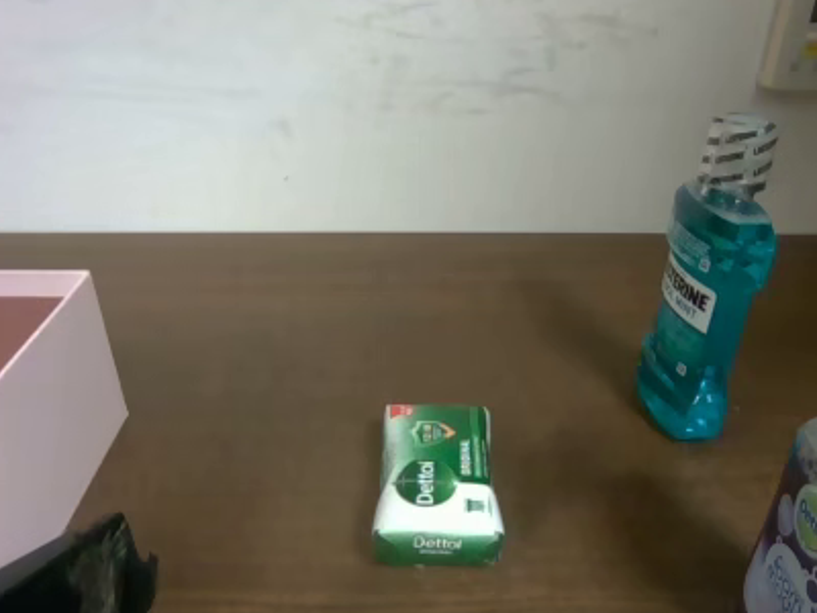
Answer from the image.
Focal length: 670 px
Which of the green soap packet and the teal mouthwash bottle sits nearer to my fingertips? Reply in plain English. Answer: closer: the green soap packet
